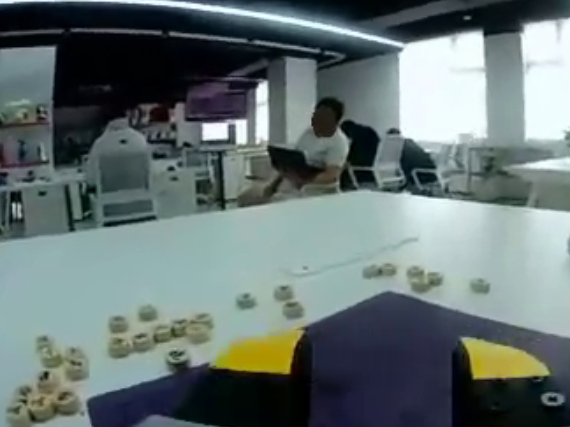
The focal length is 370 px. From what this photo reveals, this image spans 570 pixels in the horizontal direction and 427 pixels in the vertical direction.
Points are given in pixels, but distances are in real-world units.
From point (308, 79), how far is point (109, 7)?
12.456 ft

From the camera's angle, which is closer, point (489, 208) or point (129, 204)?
point (489, 208)

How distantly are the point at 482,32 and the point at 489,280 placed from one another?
205.01 inches

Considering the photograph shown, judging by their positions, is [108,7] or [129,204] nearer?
[129,204]

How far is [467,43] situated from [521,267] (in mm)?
5245

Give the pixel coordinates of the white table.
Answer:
(44, 283)

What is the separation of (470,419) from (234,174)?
5.390 metres

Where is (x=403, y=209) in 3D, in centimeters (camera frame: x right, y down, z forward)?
(33.6, -0.7, 101.7)

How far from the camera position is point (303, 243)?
0.762m

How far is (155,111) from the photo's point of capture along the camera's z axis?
566.0 cm

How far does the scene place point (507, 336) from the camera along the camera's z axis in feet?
1.057

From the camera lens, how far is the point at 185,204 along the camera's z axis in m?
3.146

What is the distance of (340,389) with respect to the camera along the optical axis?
293 mm

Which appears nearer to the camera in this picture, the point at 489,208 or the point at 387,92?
the point at 489,208

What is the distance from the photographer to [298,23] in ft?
14.404

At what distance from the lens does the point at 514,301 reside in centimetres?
39.6

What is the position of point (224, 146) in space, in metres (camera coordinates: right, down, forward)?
(-0.576, -0.603, 3.394)

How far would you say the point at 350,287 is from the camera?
1.706 ft
